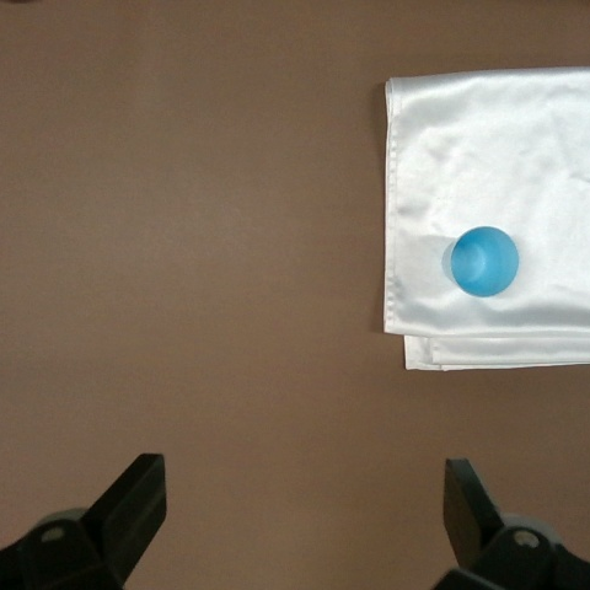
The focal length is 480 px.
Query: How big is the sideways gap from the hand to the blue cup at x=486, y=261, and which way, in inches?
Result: Right by 6.8 in
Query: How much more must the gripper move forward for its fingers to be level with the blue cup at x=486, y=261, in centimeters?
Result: 35.8 cm
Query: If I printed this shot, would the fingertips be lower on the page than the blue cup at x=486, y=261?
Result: Yes
